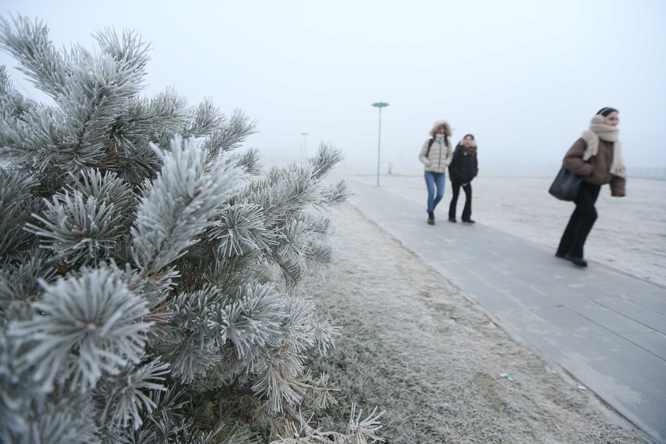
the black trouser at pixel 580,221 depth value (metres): 4.54
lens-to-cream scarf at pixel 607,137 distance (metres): 4.32
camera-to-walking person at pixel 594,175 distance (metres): 4.37
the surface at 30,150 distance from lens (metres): 1.59
